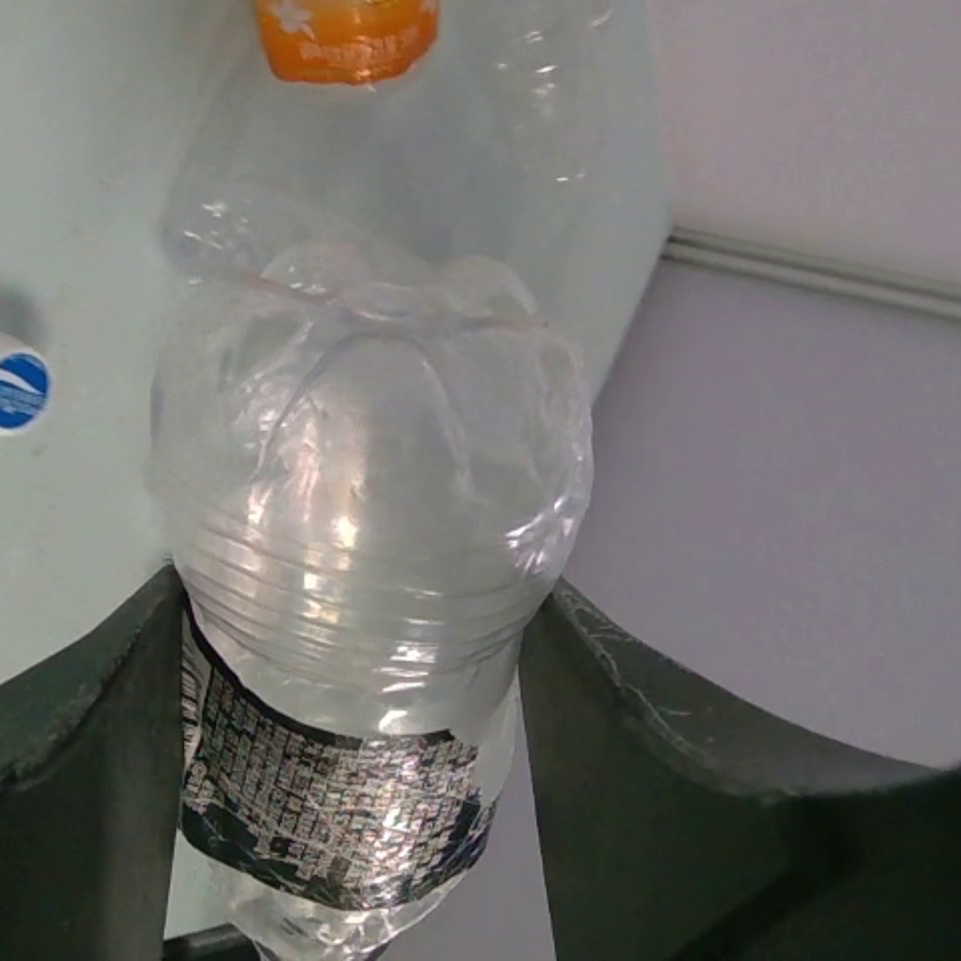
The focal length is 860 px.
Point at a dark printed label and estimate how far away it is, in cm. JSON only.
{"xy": [339, 815], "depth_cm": 12.9}
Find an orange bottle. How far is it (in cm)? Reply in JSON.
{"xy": [339, 41], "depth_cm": 29.1}
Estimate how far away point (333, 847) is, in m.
0.13
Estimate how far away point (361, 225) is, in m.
0.42
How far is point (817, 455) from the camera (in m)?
0.83
